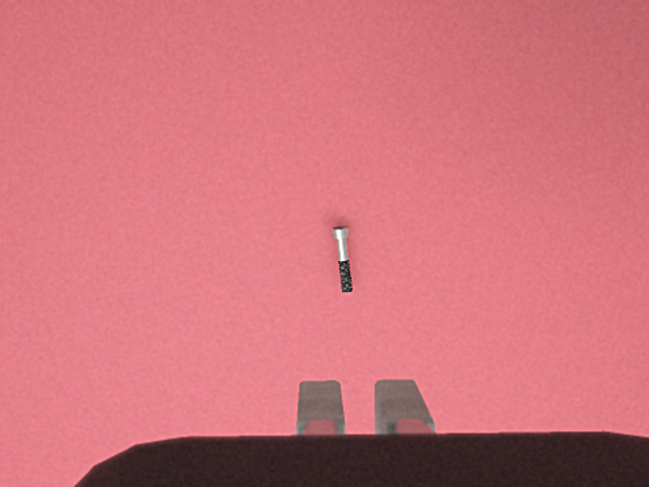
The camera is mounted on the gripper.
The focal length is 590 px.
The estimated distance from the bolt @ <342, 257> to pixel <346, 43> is 14.0 cm.
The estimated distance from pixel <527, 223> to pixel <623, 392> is 14.3 cm.
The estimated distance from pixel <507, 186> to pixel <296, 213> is 14.4 cm.
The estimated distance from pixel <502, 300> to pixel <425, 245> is 6.8 cm.
